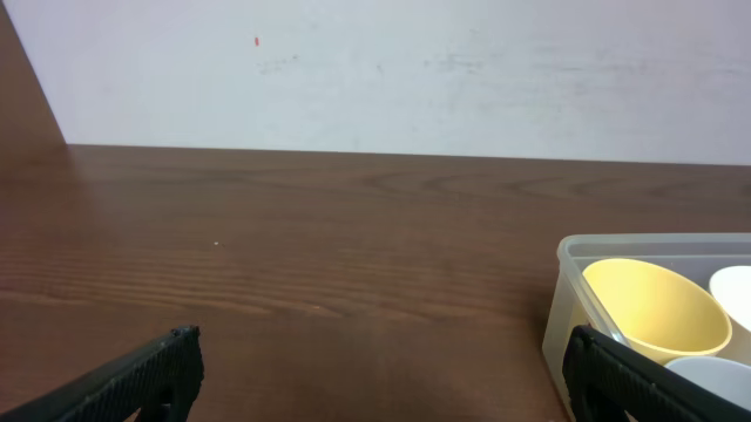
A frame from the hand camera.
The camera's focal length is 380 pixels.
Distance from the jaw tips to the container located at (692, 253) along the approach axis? About 15.4 centimetres
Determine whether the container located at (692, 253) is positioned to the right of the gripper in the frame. Yes
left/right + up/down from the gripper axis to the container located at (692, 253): Right: 22.0 centimetres, down: 7.0 centimetres
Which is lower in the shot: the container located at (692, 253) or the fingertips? The fingertips
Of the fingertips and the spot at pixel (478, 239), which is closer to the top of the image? The spot at pixel (478, 239)
